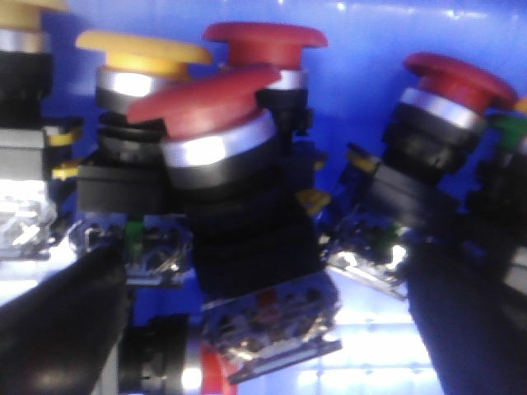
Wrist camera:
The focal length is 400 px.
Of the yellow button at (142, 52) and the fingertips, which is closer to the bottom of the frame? the fingertips
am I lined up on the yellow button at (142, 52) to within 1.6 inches nope
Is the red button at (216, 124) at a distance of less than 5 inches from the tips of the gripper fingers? yep
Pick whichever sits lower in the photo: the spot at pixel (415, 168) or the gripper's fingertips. the gripper's fingertips
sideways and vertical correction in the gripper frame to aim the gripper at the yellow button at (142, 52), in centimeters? left by 3.3 centimeters; up by 6.5 centimeters
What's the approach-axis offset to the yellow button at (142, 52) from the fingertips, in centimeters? 2.2 centimeters
